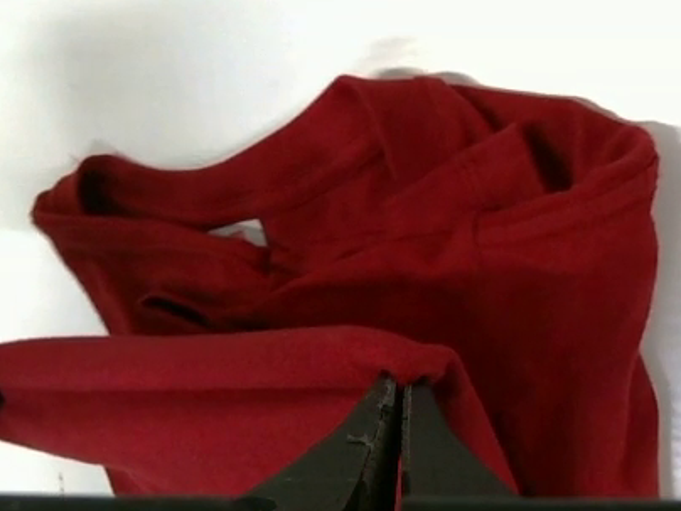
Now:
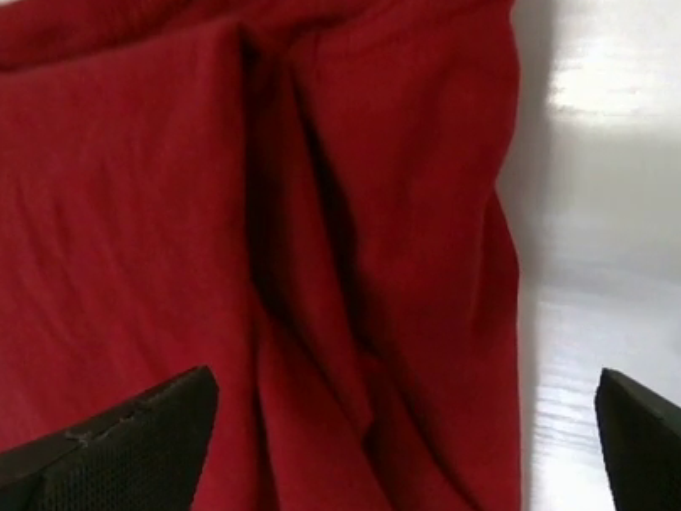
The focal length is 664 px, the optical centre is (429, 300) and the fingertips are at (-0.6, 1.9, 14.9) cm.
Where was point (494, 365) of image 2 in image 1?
[638, 489]
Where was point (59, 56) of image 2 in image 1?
[242, 215]
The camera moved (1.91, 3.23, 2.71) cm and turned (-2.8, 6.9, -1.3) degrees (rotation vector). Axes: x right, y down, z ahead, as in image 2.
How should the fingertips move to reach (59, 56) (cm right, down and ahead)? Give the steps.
Match in image 1: (242, 215)
Lens distortion: small
Without the rotation = (242, 215) rotated by (2.8, -6.9, 1.3) degrees = (153, 172)
Parallax in y = 172 - 56 = 116 px
Pixels from centre = 172 - 300 = -128 px
Depth = (focal length · move down - pixels from centre · move ahead) / parallax = (664 · 3.23 - (-128) · 2.71) / 116 = (2144.72 - (-346.88)) / 116 = 2491.6 / 116 = 21.5 cm
Right of the camera ≈ -12.1 cm
Down from the camera ≈ -8.0 cm
Offset = (right, down, depth) - fingertips = (-12.1, -8.0, 21.5) - (-0.6, 1.9, 14.9) = (-11.5, -9.9, 6.6) cm
Would the fingertips close on that exact spot? no
